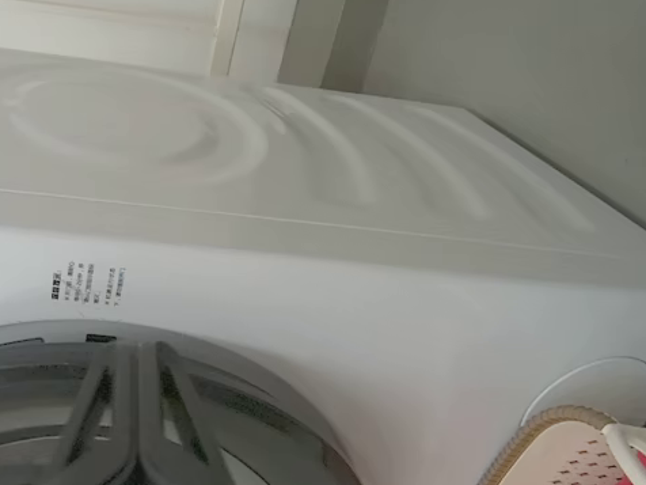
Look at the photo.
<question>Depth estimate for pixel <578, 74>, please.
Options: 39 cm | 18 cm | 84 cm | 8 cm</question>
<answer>84 cm</answer>
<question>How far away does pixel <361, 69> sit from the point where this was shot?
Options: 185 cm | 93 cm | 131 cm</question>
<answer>131 cm</answer>
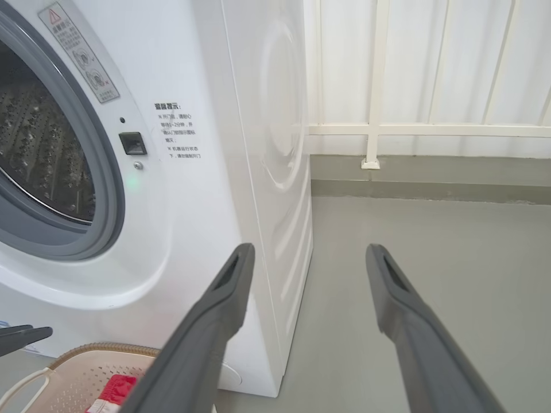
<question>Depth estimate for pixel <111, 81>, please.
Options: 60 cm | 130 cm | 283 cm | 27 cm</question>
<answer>27 cm</answer>
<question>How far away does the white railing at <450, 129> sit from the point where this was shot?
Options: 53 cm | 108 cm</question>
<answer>108 cm</answer>
